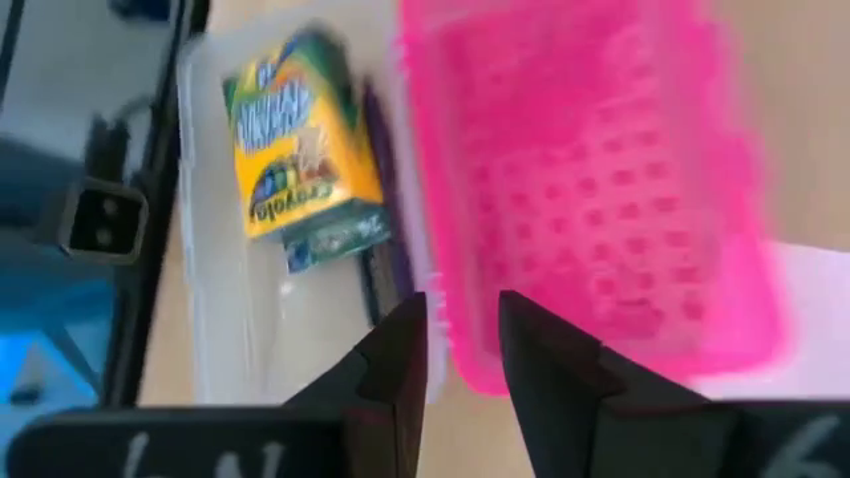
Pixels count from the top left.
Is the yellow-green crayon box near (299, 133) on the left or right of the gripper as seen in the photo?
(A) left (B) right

A

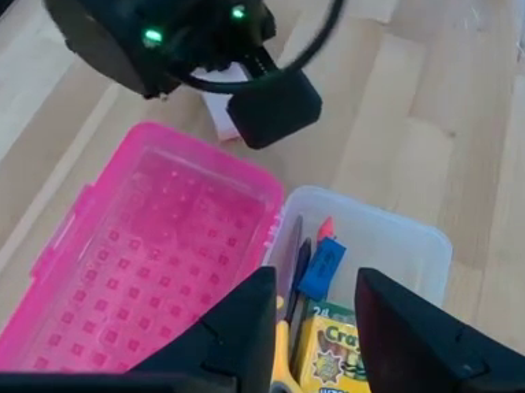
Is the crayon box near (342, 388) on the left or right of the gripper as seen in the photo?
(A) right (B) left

A

